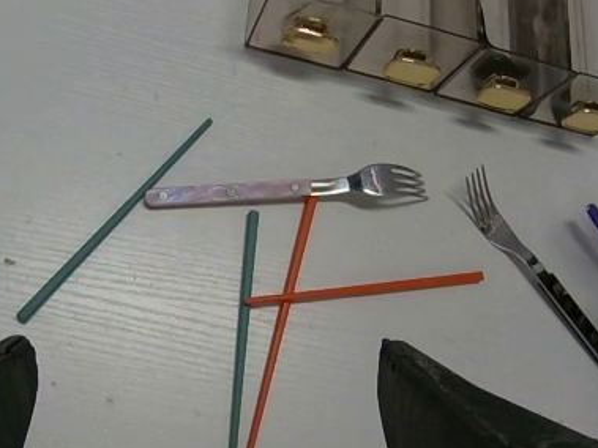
Measured from the camera, the closer of the spot at pixel column 319, row 70 and the spot at pixel column 97, row 226 is the spot at pixel column 97, row 226.
Weighing the spot at pixel column 407, row 196 against the spot at pixel column 14, row 409 for camera distance, the nearer is the spot at pixel column 14, row 409.
The range from the camera to the spot at pixel column 38, row 30 is 0.42 m.
